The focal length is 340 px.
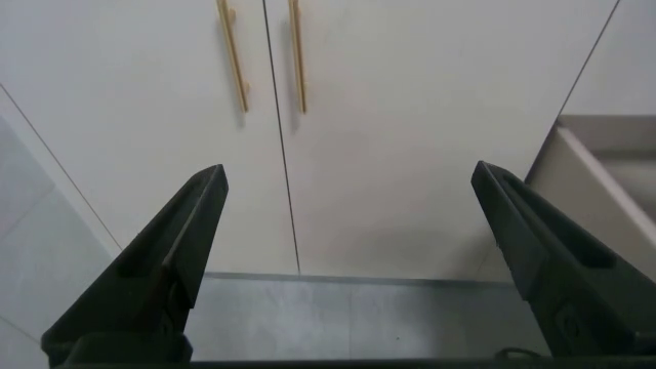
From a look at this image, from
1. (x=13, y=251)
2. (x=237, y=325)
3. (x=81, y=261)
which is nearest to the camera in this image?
(x=13, y=251)

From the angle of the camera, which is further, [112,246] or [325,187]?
[112,246]

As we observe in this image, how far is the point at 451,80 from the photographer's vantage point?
44.0cm

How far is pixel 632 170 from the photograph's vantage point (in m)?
0.546

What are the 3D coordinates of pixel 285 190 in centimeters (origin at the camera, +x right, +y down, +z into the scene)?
(-7.6, 0.1, 59.6)

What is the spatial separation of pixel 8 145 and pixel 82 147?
10.4 centimetres

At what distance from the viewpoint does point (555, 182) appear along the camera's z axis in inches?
20.33

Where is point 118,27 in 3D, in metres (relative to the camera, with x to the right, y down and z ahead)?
(-0.258, -0.200, 0.400)

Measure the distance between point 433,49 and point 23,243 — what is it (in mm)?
711

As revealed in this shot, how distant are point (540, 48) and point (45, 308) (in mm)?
895

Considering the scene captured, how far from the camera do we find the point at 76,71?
44.1 cm

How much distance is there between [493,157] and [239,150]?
41.1 cm

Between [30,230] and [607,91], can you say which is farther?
[30,230]

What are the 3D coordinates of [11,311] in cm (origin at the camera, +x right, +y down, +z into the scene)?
(-51.8, 19.9, 53.1)

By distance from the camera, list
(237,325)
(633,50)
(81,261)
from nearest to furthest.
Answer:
(633,50) < (81,261) < (237,325)

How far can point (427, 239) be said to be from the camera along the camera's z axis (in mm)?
686

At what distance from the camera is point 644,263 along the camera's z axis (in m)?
0.364

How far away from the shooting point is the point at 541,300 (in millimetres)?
86

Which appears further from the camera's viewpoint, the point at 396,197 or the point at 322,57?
the point at 396,197

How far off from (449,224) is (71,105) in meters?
0.672

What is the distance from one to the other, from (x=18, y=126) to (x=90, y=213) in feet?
0.668

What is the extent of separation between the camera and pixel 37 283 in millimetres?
574

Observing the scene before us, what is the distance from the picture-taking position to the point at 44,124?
0.503 meters
